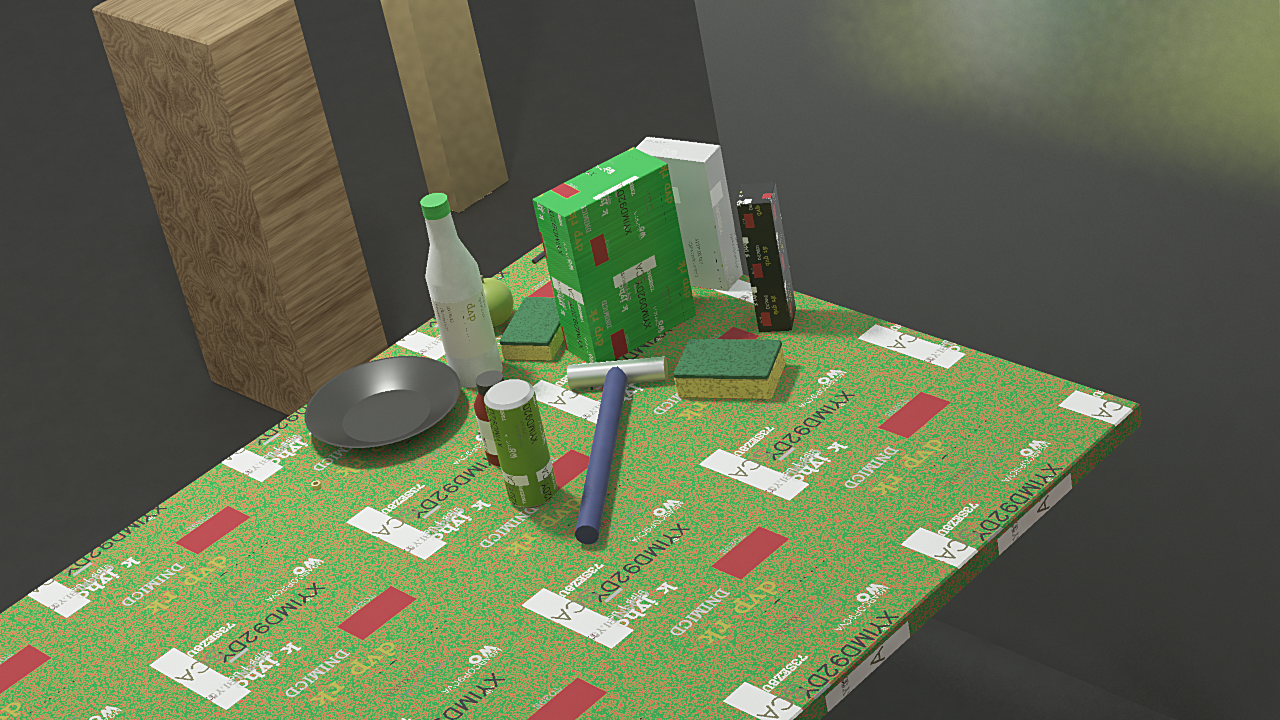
[request] The bottle at (458, 297) — depth? Tell me briefly.
[reply] The scene depth at the bottle at (458, 297) is 2.78 meters.
[request] Checking: how far is the box at (701, 210) from my camera right now? Use a full sentence.
[reply] The camera is separated from the box at (701, 210) by 2.87 meters.
[request] What distance separates the plate at (382, 401) from the camera? Use a full sentence.
[reply] From the look of it, the plate at (382, 401) is 2.85 meters from the camera.
[request] Would the sponge at (729, 368) be more than 7 meters from the camera in this shot?
[reply] nope
[request] Tell me the distance from the viewpoint to the spot at (598, 365). Use a full sentence.
[reply] The z-distance from the camera to the spot at (598, 365) is 2.79 meters.
[request] Estimate the true distance between the plate at (382, 401) and the box at (701, 210). Use a full sentence.
[reply] The actual distance between the plate at (382, 401) and the box at (701, 210) is close to 0.43 meters.
